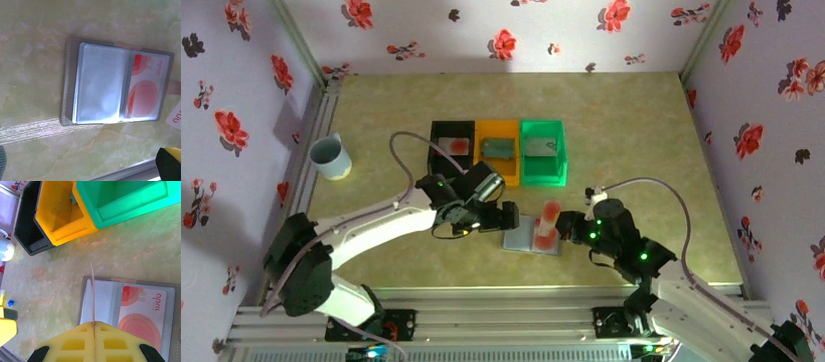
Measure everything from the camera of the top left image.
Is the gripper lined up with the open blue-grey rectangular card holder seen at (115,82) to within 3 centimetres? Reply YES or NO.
NO
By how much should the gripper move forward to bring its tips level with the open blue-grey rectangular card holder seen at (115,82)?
~4.4 inches
